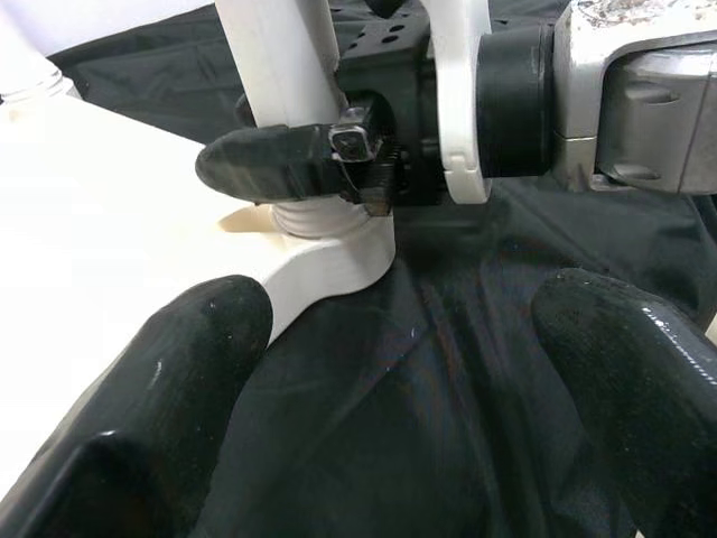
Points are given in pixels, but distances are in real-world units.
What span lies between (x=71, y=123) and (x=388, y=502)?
0.319 m

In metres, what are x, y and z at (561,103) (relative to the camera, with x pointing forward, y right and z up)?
(0.122, 0.054, 0.044)

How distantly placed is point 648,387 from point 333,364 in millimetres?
133

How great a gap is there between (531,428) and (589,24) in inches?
4.78

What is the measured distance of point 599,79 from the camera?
0.112 metres

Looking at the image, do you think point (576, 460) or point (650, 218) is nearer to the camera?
point (576, 460)

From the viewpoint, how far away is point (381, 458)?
0.153 metres

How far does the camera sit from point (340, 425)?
16.4cm

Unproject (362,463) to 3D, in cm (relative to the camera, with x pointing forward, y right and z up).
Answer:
(15.3, 0.0, -6.6)

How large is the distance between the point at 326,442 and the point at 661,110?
0.459 ft

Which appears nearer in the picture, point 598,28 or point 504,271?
point 598,28

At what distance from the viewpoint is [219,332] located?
77mm

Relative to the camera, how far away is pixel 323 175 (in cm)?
14.3

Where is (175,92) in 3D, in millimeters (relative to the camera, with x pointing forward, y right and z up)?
(376, -155, 146)

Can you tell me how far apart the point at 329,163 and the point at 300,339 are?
8.7 centimetres

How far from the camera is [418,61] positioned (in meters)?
0.126

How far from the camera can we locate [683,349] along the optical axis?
6.2cm

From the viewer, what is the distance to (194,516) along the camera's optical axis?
6.8 cm

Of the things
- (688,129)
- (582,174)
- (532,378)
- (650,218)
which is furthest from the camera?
(650,218)

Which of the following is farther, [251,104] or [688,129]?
[251,104]

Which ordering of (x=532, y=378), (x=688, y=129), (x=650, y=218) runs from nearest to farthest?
1. (x=688, y=129)
2. (x=532, y=378)
3. (x=650, y=218)

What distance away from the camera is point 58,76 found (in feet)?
1.132

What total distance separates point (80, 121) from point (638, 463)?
362mm
